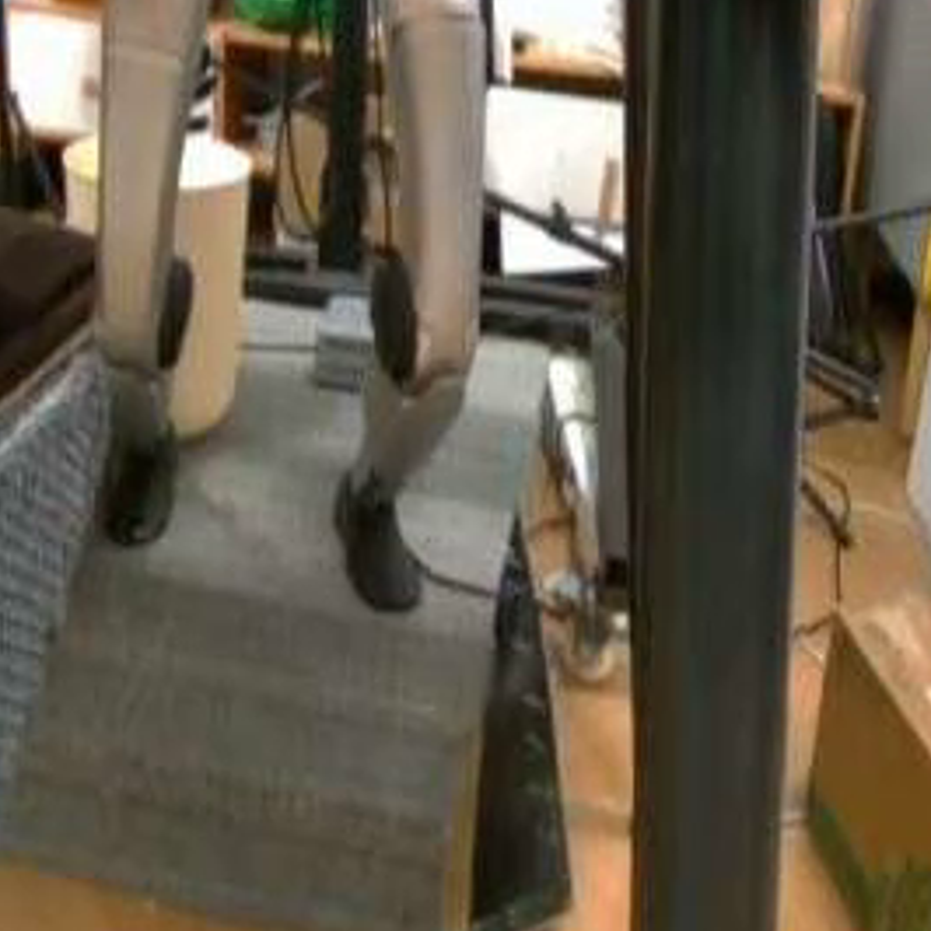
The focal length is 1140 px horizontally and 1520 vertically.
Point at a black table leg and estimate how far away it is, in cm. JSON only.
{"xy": [719, 582], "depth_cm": 32.8}
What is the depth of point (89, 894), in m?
1.029
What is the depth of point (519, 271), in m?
2.222
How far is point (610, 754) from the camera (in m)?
1.244
